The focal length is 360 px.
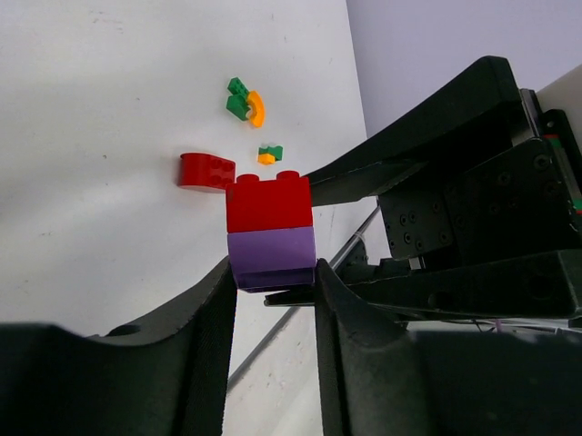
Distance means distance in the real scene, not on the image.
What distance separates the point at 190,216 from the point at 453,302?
0.29 metres

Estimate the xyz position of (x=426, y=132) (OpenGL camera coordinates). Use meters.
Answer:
(0.055, 0.035, -0.142)

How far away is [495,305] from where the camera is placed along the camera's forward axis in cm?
12.1

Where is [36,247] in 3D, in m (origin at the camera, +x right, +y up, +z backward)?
(-0.180, -0.019, -0.251)

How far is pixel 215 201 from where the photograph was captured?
15.73 inches

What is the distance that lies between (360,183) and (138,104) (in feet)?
0.79

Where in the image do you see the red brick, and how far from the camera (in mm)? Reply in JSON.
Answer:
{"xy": [268, 203], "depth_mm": 132}

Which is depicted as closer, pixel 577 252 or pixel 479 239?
pixel 577 252

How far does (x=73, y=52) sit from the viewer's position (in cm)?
27.1

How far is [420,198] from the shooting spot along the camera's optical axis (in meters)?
0.18

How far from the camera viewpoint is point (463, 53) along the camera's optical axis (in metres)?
0.67

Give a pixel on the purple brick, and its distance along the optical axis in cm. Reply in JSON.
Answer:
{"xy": [271, 253], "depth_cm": 13.1}

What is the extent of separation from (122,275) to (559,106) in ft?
1.03

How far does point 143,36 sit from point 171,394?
343 mm

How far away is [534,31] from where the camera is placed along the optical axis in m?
0.61

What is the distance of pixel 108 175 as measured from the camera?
29.6cm

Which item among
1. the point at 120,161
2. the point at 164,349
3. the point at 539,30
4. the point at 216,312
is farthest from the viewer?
the point at 539,30

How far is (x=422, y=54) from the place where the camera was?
27.74 inches

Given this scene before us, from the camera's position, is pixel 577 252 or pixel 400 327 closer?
pixel 400 327
